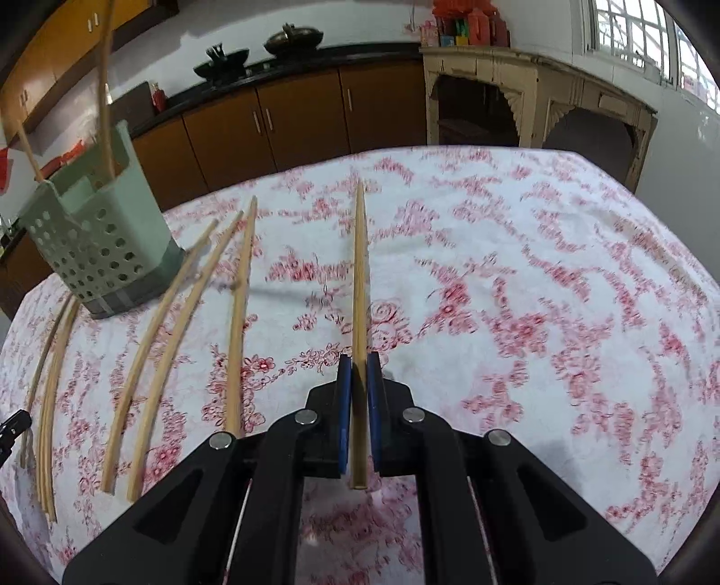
Estimate the camera's range to pixel 518,406. I need it in cm. Tell me briefly. -> The camera is 11cm from pixel 518,406.
Is pixel 169,411 located more distant from the camera compared to pixel 403,132? Return a boolean. -> False
Calculate the distance from pixel 434,410 to pixel 518,406. I need it in cm. Tell me briefly. -> 4cm or so.
Report the depth value at pixel 296,151. I need it in cm. Tell me briefly. -> Roughly 121cm.
pixel 439,77 further from lens than pixel 434,410
Return a boolean. -> True
How far off is pixel 218,384 from whoever took this picture? I need it in cm. Tell me briefly. -> Looks like 14cm.
need distance pixel 169,411 to pixel 296,151
I need it in cm. Tell me briefly. -> Looks like 134cm.
If you stretched a string from pixel 218,384 straight to pixel 439,77, how long would it be? I need it in cm. Tell me briefly. -> Best guess: 130cm.
